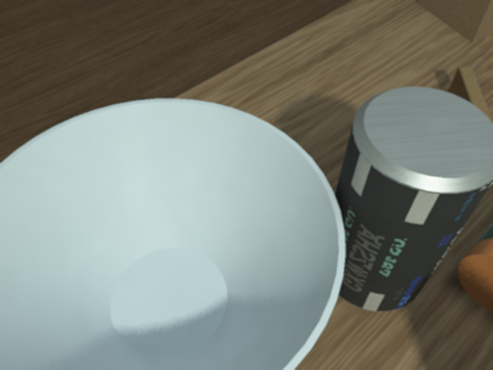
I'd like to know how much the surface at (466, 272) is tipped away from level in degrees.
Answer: about 90 deg
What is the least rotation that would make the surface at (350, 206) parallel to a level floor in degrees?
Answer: about 90 deg
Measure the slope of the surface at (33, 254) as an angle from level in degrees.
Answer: about 55 deg
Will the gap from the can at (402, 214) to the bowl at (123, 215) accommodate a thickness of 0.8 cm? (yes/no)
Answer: no
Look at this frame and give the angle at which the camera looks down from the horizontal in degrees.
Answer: about 50 deg
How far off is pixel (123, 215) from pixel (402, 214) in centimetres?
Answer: about 16.8 cm
